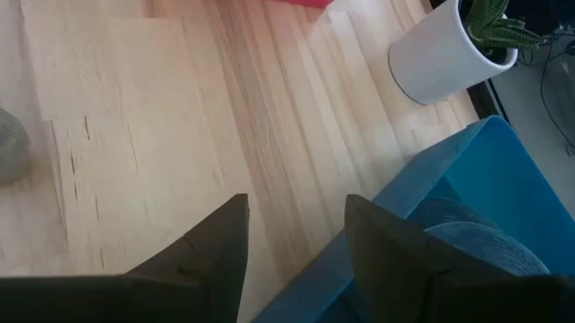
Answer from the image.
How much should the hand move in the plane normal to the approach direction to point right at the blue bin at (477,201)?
17.3 centimeters to the right / 8.8 centimeters down.
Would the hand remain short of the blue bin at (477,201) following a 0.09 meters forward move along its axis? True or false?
True.
